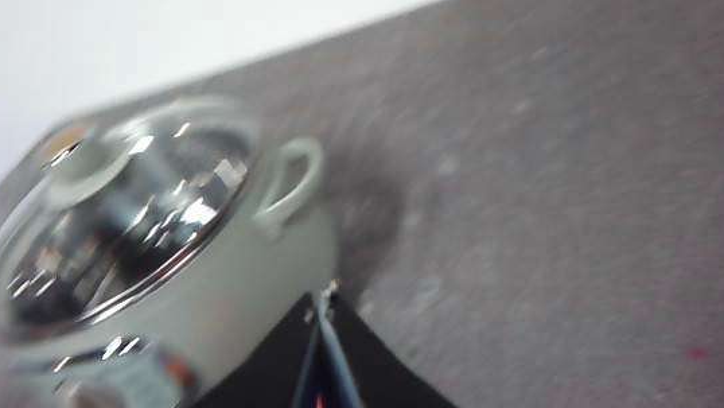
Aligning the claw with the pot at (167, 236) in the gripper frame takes 14 cm to the left and 16 cm down.
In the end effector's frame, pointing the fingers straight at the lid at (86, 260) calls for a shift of 20 cm to the left and 17 cm down.
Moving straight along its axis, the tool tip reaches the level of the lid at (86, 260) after 35 cm.
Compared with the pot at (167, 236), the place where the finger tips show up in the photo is lower.
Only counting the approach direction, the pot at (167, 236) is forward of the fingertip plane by 38 cm.
